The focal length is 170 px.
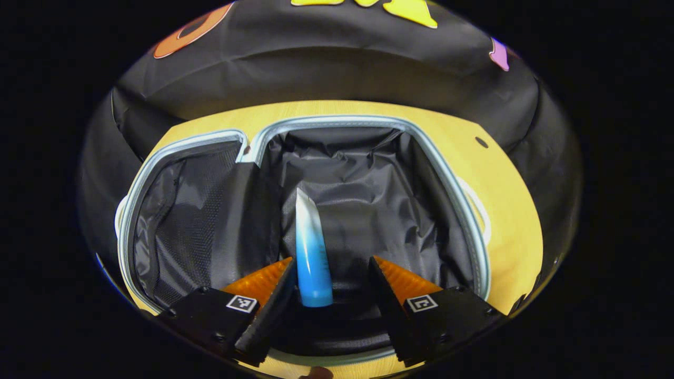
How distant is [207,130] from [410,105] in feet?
1.808

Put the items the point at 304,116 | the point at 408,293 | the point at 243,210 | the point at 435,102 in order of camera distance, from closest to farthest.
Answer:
the point at 408,293 < the point at 243,210 < the point at 304,116 < the point at 435,102

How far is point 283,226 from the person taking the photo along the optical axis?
0.575ft

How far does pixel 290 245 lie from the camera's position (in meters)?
0.164

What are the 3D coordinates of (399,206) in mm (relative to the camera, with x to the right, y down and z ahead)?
(80, 22, 200)

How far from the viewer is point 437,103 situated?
36.9 centimetres

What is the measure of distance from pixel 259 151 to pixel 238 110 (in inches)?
12.31

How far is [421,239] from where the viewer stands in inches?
6.81

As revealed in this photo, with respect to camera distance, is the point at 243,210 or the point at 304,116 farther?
the point at 304,116

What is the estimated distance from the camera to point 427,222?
180mm

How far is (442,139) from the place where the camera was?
0.321 meters

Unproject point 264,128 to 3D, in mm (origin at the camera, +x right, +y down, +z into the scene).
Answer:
(-88, -87, 177)

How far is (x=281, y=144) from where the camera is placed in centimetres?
21.1

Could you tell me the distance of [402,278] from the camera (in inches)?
3.75

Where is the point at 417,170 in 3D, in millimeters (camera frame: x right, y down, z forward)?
(108, -32, 201)

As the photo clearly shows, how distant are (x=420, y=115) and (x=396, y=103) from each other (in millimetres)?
77

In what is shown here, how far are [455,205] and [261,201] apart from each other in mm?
198

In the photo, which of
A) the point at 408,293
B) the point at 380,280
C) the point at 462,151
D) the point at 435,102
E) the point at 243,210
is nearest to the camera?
the point at 408,293

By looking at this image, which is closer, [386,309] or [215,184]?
[386,309]

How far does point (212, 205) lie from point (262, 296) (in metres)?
0.131

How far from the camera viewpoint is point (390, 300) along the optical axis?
7.5 centimetres

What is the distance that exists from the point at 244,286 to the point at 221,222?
0.209 ft

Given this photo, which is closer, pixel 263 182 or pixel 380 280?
pixel 380 280
